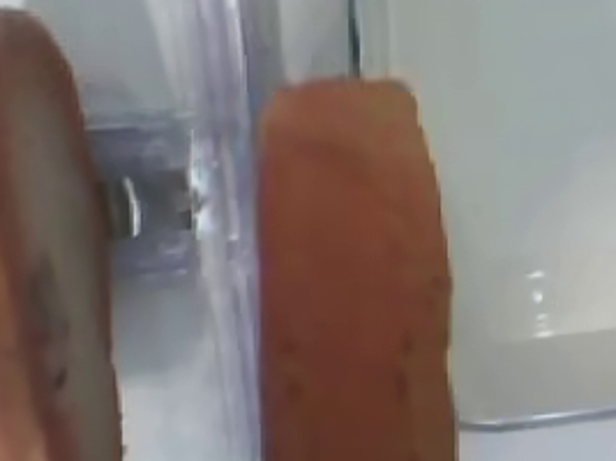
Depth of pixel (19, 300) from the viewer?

approximately 155 mm

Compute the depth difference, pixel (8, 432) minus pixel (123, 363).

approximately -105 mm

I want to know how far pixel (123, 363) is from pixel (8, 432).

approximately 106 mm

